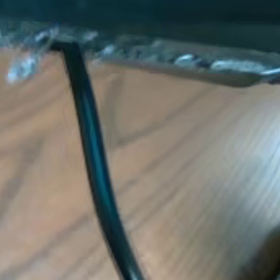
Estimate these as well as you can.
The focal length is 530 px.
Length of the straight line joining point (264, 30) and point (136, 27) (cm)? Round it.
~2 cm
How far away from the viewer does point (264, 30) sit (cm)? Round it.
~7 cm
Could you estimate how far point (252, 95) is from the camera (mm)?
~493 mm
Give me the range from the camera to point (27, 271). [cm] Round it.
~33 cm
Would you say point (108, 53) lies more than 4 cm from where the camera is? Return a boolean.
True
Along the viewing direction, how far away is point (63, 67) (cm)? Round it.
~38 cm
